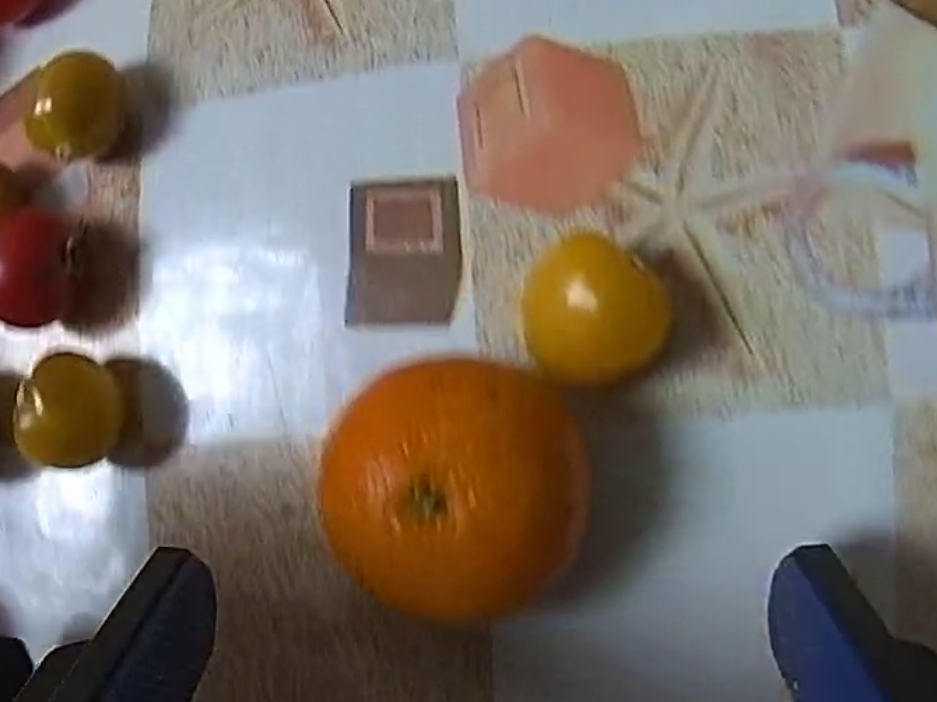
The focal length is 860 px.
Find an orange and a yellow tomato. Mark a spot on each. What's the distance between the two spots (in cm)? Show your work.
Orange: pixel (452, 481), depth ≈ 10.8 cm
Yellow tomato: pixel (592, 311), depth ≈ 12.1 cm
Difference across the image ≈ 2.9 cm
Depth difference = 12.1 - 10.8 = 1.3 cm
Total distance = sqrt(difference across the image^2 + depth difference^2) = sqrt(2.9^2 + 1.3^2) = 3.2 cm
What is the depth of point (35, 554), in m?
0.157
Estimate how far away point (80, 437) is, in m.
0.139
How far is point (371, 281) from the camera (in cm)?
14.5
